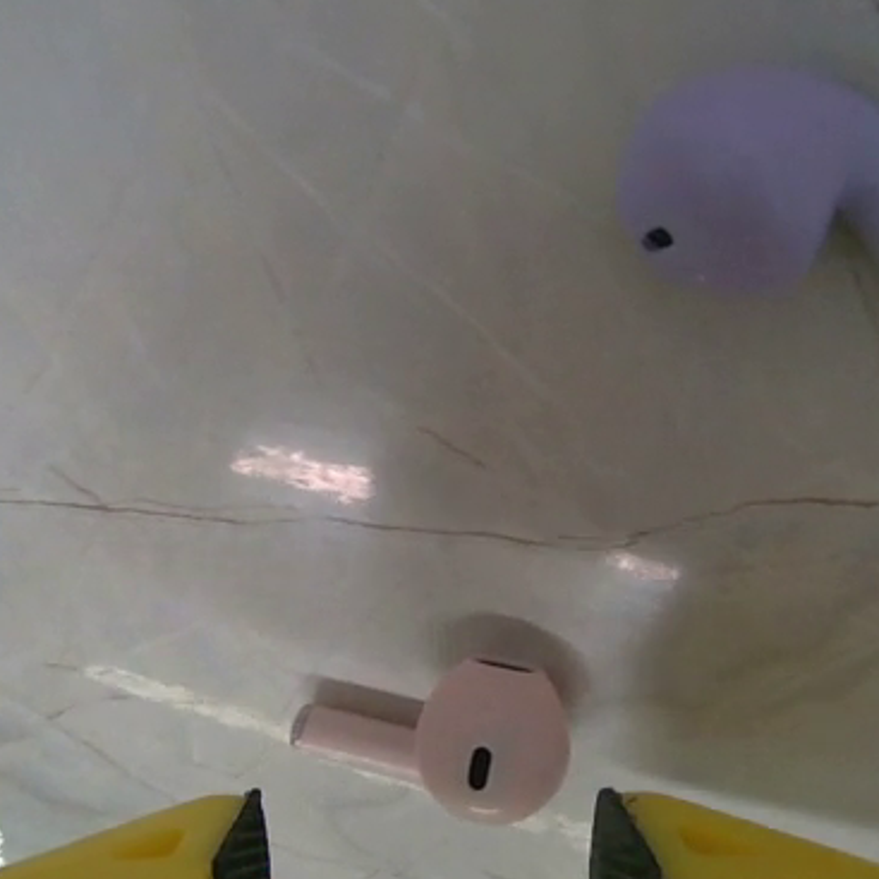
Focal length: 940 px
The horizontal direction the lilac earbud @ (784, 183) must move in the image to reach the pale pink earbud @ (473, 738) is left.
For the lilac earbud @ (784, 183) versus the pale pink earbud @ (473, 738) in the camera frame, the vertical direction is up.
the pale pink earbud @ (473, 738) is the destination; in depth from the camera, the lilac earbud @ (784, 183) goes farther
